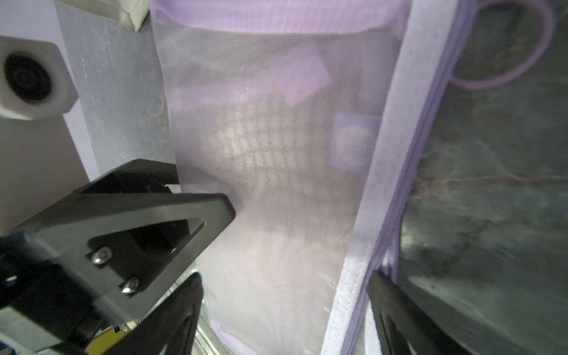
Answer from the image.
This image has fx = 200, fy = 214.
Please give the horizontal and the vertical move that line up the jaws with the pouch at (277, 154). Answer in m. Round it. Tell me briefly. Shift it 0.00 metres left and 0.05 metres up.
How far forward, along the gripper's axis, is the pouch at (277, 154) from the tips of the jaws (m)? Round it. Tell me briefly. 0.04 metres or so.
